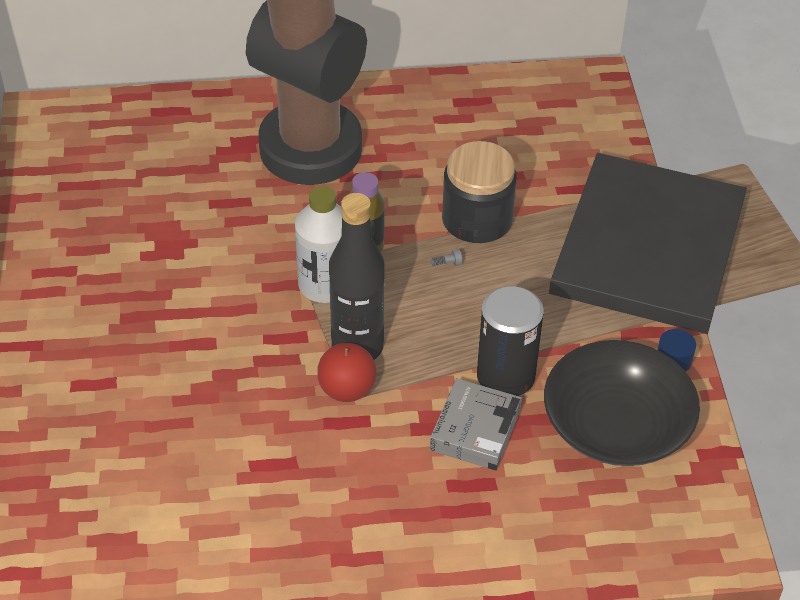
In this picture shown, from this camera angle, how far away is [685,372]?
1.76 m

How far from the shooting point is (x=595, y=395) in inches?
70.11

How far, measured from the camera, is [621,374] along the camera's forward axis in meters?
1.79

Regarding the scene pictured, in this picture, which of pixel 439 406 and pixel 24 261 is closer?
pixel 439 406

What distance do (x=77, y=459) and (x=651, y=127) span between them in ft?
5.38

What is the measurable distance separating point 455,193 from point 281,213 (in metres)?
0.23

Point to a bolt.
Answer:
[449, 259]

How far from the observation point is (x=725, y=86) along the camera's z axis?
10.246ft

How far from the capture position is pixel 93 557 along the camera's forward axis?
1641mm

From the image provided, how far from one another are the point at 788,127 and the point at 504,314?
153.0 centimetres

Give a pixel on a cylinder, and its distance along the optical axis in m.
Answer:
[678,347], 1.795 m

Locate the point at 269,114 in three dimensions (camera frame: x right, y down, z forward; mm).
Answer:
(-166, -236, 2030)

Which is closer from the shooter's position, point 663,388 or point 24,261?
point 663,388

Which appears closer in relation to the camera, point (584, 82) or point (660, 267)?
point (660, 267)

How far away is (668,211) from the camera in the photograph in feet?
6.35

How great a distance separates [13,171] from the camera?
200.7cm

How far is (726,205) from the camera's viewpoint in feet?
6.37

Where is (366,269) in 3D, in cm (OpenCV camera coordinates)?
(-3.6, -3.2, 169.7)

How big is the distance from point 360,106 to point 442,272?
1.021 ft
